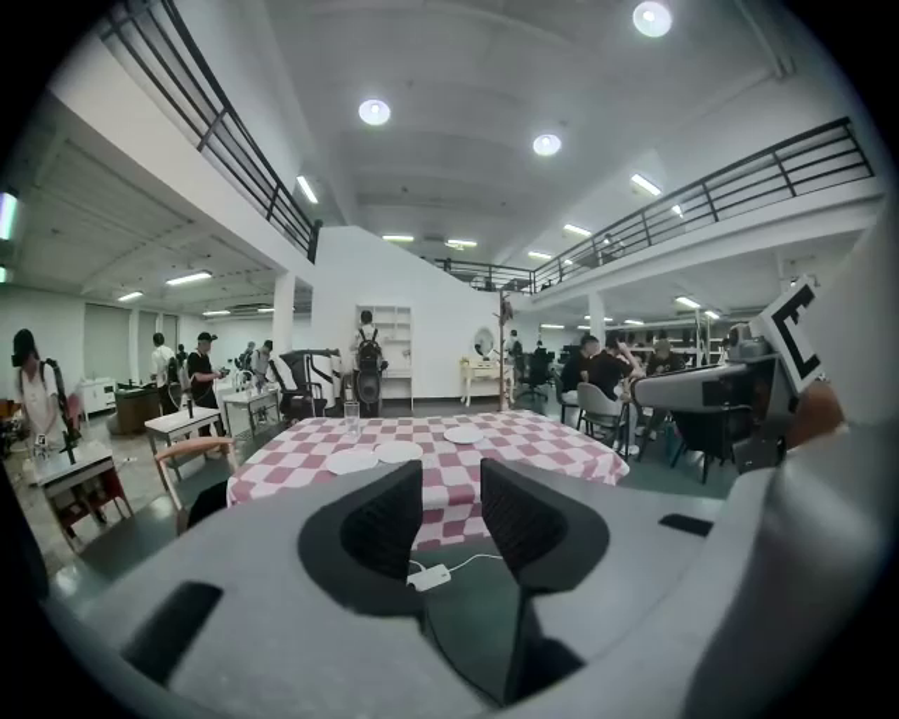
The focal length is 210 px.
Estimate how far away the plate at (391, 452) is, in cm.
66.6
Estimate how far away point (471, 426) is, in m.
0.910
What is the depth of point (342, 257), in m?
3.806
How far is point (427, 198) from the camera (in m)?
5.764
